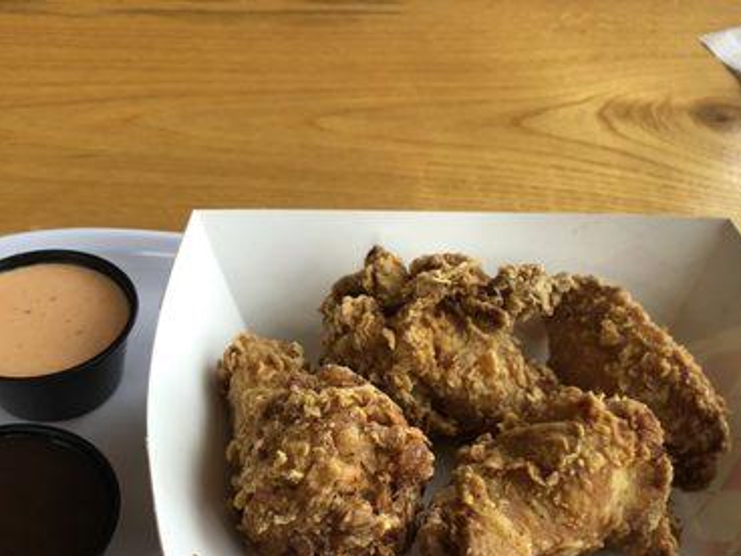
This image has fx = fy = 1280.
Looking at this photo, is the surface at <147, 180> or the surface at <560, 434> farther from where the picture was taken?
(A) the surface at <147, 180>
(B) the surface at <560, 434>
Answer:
A
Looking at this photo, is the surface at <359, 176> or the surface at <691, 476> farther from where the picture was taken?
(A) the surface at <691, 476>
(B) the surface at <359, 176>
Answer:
B
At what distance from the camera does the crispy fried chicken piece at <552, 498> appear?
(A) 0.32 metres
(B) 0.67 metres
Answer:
A
